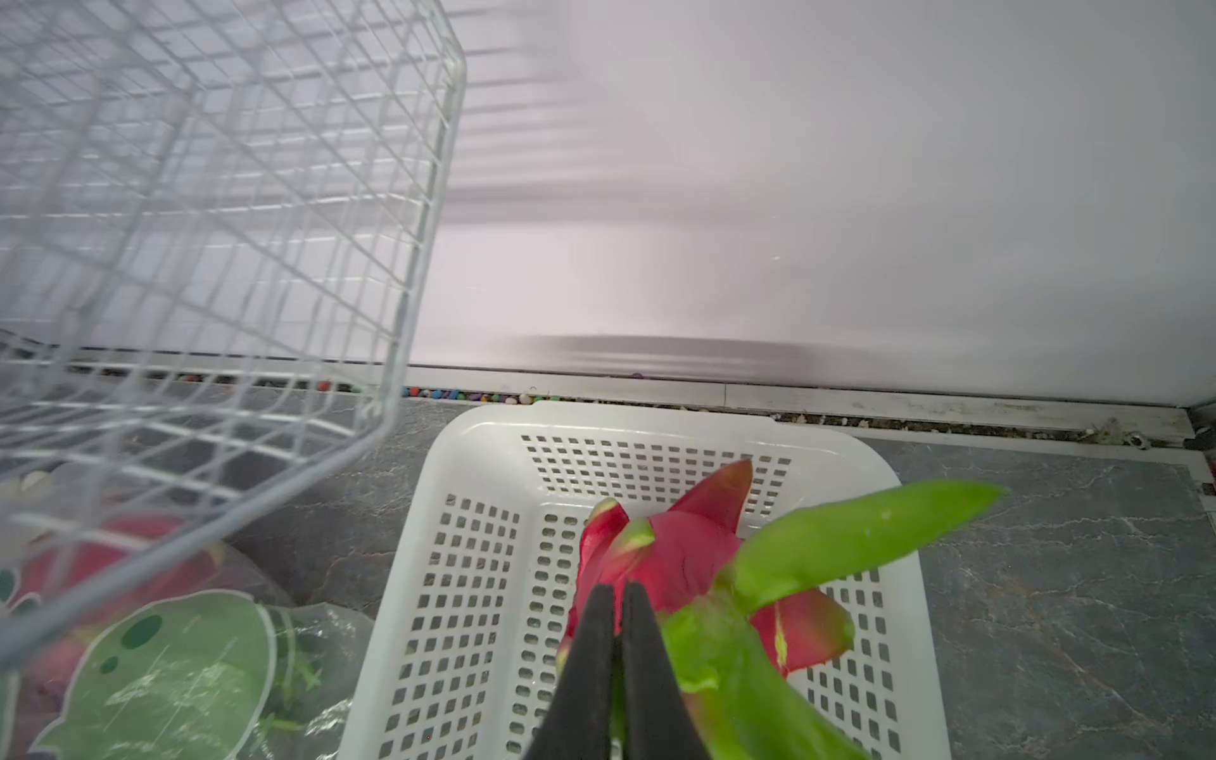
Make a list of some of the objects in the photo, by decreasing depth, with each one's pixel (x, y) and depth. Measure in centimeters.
- white plastic basket: [459, 663], 26.4 cm
- clear plastic bag: [208, 658], 25.2 cm

